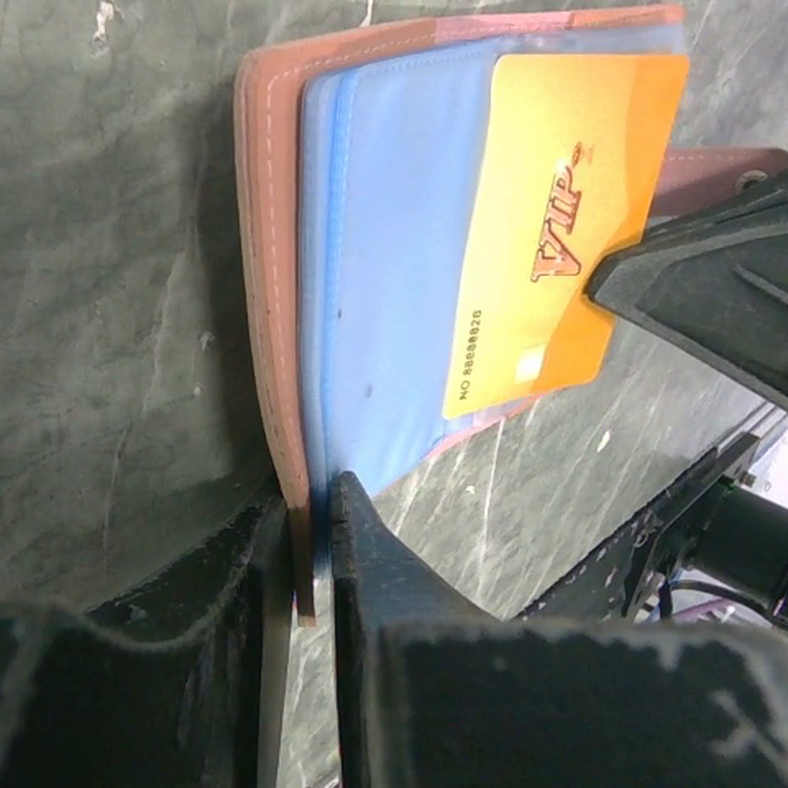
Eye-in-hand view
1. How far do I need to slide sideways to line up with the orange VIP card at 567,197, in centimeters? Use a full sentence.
Centering the tool tip on the orange VIP card at 567,197 calls for a sideways translation of 6 centimeters to the right.
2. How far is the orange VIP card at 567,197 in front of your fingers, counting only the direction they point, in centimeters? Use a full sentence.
The remaining forward travel before the fingers are even with the orange VIP card at 567,197 is 6 centimeters.
